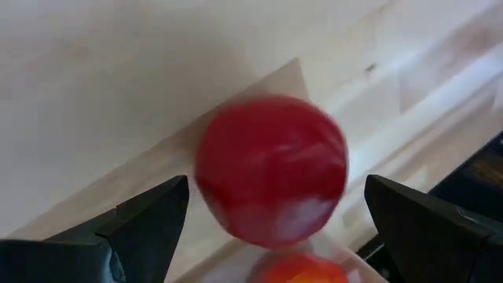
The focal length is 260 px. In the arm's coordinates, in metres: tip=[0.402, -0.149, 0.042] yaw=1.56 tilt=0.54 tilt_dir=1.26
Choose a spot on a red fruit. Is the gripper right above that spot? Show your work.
Red fruit: at (271, 158)
Spot straight below the gripper: (277, 188)
Error right in the image ≈ -0.008 m
Error up in the image ≈ 0.022 m
Image right, in the arm's axes = (cos(yaw), sin(yaw)) = (cos(1.56), sin(1.56)) = (0.011, 1.000)
Image up, in the arm's axes = (-sin(yaw), cos(yaw)) = (-1.000, 0.011)
Move = error right · image right + error up · image up = -0.008 · (0.011, 1.000) + 0.022 · (-1.000, 0.011) = (-0.022, -0.008) m
Target = tip + move = (0.402, -0.149) + (-0.022, -0.008) = (0.380, -0.157) m
Length of the move = √((-0.022)² + (-0.008)²) = 0.023 m
Lined up (within 0.02 m)? 0.023 ≥ 0.02, so no
